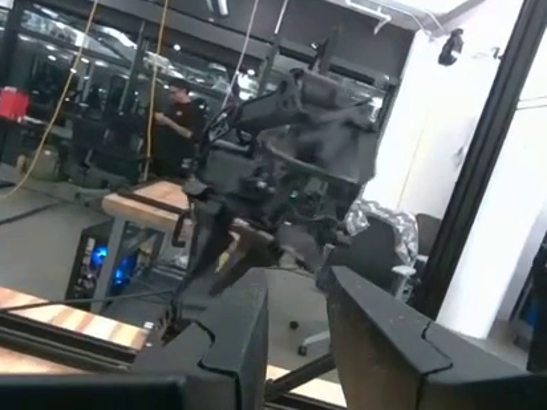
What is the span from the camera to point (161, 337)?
72.7 centimetres

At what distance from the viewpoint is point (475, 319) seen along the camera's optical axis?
13.107 ft

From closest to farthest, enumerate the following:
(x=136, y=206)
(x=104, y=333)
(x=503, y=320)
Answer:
(x=104, y=333), (x=136, y=206), (x=503, y=320)

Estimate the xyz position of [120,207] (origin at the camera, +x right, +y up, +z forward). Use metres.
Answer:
(-0.721, -0.013, 2.001)

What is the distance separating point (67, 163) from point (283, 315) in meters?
2.868

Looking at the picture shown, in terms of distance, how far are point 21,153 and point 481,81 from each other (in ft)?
15.820

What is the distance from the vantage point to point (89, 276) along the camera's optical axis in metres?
2.565

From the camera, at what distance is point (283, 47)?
4499 millimetres

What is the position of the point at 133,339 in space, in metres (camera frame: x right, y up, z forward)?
(-0.268, -0.257, 0.810)

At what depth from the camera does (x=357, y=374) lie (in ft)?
0.271

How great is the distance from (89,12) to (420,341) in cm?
536.8

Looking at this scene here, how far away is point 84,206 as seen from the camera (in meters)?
4.807

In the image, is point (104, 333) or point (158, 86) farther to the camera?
point (158, 86)

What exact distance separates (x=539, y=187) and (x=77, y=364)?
13.787 feet

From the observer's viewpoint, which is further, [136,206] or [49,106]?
[49,106]

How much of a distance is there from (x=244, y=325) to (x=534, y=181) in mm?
4476

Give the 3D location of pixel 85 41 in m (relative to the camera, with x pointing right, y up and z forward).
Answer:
(-2.026, 1.758, 4.590)

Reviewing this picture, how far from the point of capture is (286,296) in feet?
13.163

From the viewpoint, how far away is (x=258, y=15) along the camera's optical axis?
4511mm

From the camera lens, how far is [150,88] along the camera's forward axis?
4.602 meters

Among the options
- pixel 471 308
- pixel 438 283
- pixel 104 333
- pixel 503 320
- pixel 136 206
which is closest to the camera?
pixel 438 283

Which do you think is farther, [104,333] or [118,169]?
[118,169]

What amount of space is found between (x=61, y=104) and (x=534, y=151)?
4.699 meters
